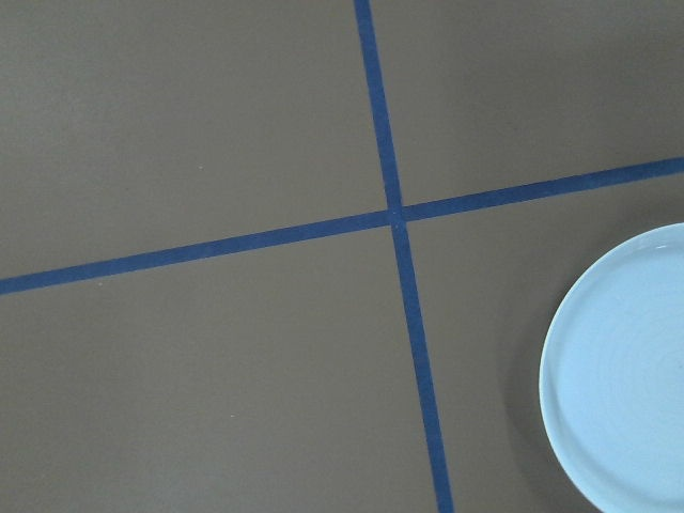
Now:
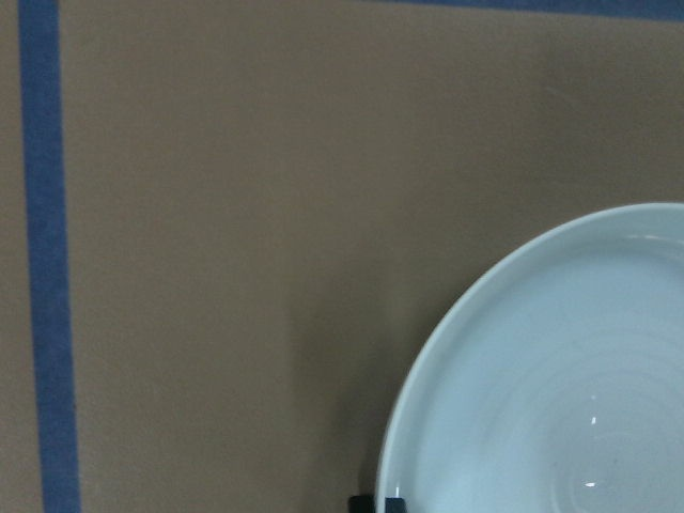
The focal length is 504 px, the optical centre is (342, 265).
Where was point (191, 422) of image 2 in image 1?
[478, 403]
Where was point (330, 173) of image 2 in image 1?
[528, 277]
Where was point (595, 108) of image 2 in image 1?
[666, 220]
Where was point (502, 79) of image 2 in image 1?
[610, 216]
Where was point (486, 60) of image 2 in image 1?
[600, 208]
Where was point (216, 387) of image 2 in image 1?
[487, 385]
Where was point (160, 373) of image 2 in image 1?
[461, 381]
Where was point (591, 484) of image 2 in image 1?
out of view
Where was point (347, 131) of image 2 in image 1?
[533, 256]
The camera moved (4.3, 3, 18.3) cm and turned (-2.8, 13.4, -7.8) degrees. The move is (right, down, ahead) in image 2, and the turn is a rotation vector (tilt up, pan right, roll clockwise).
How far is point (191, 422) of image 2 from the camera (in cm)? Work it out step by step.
Same point in image 1: (478, 403)
Lens distortion: small
Corrected for the turn = (478, 403) rotated by (2.8, -13.4, 7.8) degrees = (339, 382)
Disparity in x = 339 - 191 = 148 px
Pixels from centre = 339 - 342 = -3 px
Depth = (focal length * move right - pixels from centre * move ahead) / disparity = (504 * 4.3 - (-3) * 18.3) / 148 = (2167.2 - (-54.9)) / 148 = 2222.1 / 148 = 15.0 cm
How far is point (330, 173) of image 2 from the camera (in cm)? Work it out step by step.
Same point in image 1: (528, 277)
Lens distortion: small
Corrected for the turn = (528, 277) rotated by (2.8, -13.4, 7.8) degrees = (401, 268)
Disparity in y = 268 - 173 = 95 px
Pixels from centre = 268 - 265 = 3 px
Depth = (focal length * move down - pixels from centre * move ahead) / disparity = (504 * 3 - 3 * 18.3) / 95 = (1512 - 54.9) / 95 = 1457.1 / 95 = 15.3 cm
